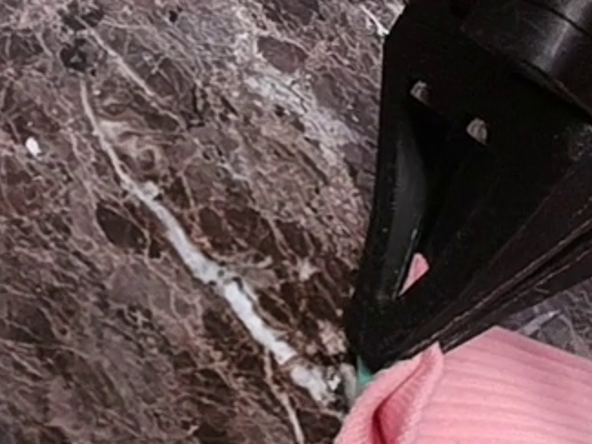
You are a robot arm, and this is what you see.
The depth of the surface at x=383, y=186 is 15cm.
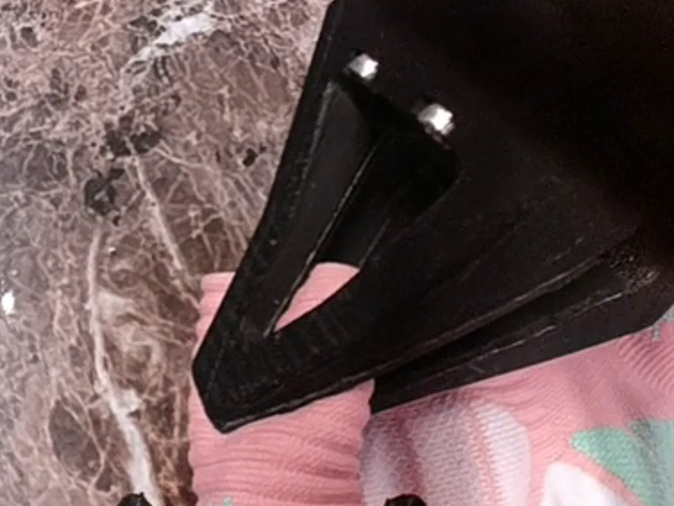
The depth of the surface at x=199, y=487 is 10cm.
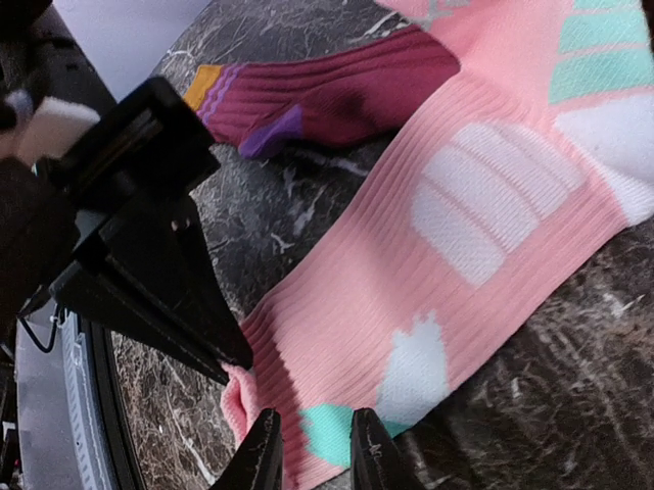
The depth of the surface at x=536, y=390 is 9cm.
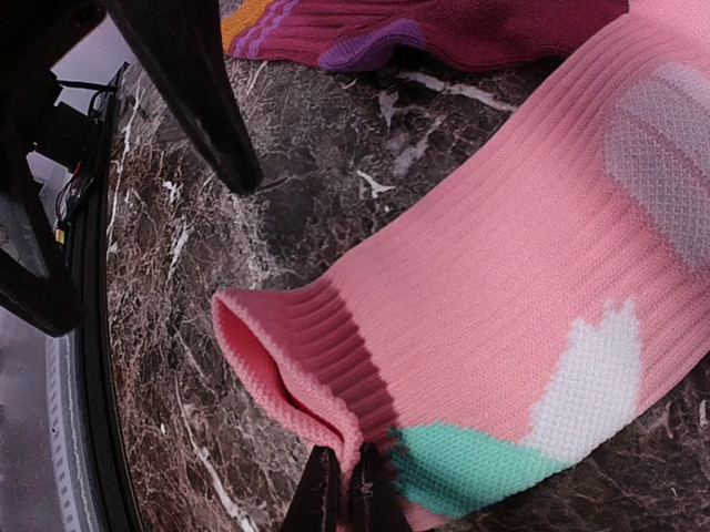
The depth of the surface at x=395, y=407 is 9cm.
